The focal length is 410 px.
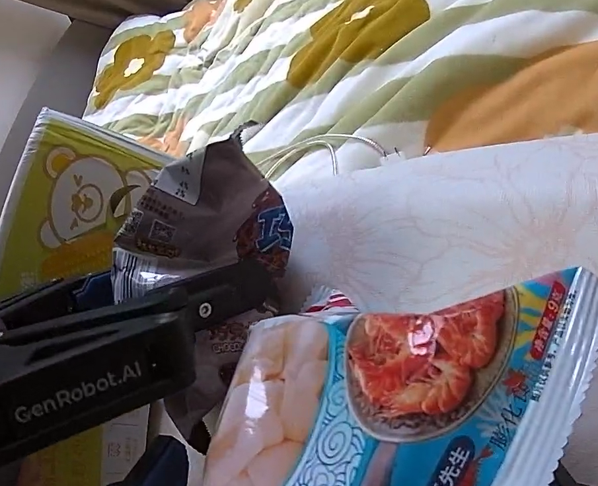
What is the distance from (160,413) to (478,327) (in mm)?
214

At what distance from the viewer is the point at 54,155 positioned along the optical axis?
0.629 feet

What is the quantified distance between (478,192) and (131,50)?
1.229 m

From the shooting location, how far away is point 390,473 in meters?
0.058

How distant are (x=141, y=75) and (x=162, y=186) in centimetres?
103.9

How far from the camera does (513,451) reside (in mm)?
54

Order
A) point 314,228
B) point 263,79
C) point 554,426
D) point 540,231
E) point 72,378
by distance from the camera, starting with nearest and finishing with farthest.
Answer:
point 554,426 → point 72,378 → point 540,231 → point 314,228 → point 263,79

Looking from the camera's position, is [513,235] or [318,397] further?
[513,235]

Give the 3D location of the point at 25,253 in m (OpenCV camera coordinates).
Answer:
(-0.143, -0.003, 0.178)

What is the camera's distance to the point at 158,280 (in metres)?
0.145

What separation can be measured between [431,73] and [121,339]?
1.244 feet

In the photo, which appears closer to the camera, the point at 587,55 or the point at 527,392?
the point at 527,392

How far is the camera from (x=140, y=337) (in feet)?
0.293

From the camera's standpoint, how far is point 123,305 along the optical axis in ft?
0.371

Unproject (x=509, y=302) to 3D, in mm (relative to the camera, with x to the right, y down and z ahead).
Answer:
(40, 10, 69)

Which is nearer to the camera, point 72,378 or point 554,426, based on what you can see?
point 554,426

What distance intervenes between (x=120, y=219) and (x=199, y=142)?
55.4 centimetres

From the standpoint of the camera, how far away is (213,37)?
86.9cm

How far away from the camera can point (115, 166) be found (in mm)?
218

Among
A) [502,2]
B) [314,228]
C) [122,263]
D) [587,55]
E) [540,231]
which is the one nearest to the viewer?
[540,231]

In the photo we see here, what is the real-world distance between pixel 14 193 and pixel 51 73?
135.0 centimetres

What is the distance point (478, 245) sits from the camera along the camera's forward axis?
12.4cm

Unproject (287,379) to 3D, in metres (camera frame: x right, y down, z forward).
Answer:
(-0.003, 0.028, 0.080)
